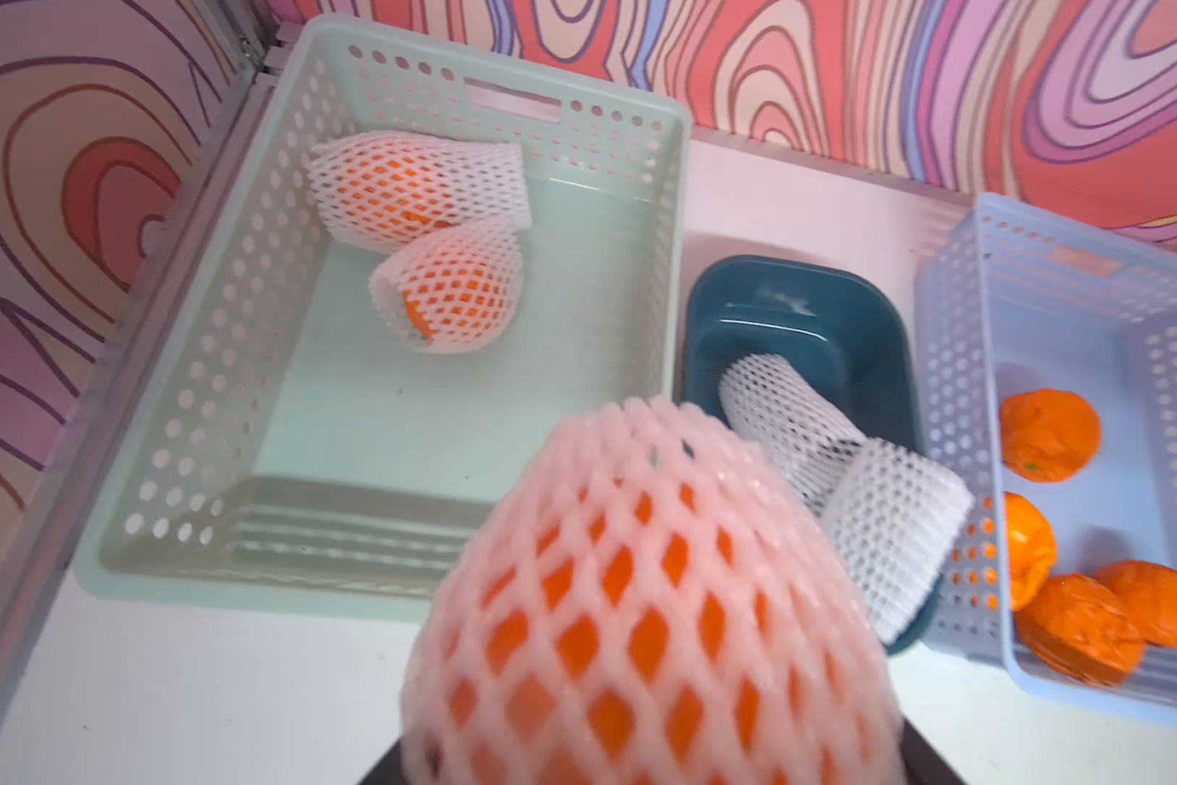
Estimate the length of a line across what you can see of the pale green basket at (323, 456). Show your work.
Real size ≈ 33.9 cm
Edge pixels: (312, 611), (547, 68)
Apparent size = √((547 - 312)² + (611 - 68)²) = 592 px
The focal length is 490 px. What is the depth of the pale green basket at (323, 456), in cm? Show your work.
Depth = focal length · real size / apparent size = 490 · 33.9 / 592 = 28.1 cm
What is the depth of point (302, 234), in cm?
31.9
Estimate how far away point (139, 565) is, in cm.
22.3
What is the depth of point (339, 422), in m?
0.318
